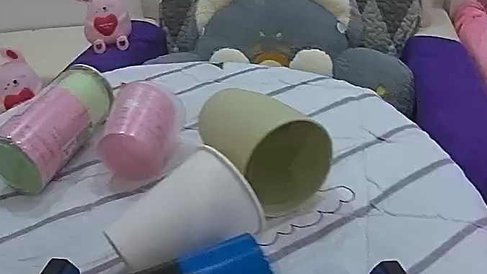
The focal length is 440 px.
**Question:** Is the width of the pink cup at (141, 134) under 15 centimeters?
a. Yes
b. No
**Answer:** a

**Question:** Which is it in the photo: is the green cup at (252, 124) to the left or to the right of the pink cup at (141, 134)?
a. right
b. left
**Answer:** a

**Question:** Should the white paper cup at (204, 203) go down or up in the frame in order to reach the green cup at (252, 124)?
a. up
b. down
**Answer:** a

**Question:** Relative to the pink cup at (141, 134), where is the white paper cup at (204, 203) along the camera's left/right, up/down and forward/back axes?
a. 5.4 centimeters right, 4.4 centimeters up, 8.9 centimeters back
b. 5.4 centimeters left, 4.4 centimeters down, 8.9 centimeters back
c. 5.4 centimeters right, 4.4 centimeters down, 8.9 centimeters back
d. 5.4 centimeters left, 4.4 centimeters up, 8.9 centimeters back
**Answer:** c

